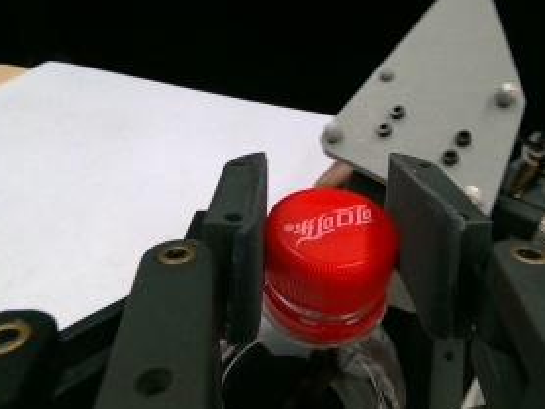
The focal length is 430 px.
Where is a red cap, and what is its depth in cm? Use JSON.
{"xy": [330, 231], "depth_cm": 10.0}
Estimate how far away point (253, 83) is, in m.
0.934
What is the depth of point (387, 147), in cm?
15.6
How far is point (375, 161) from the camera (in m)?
0.155
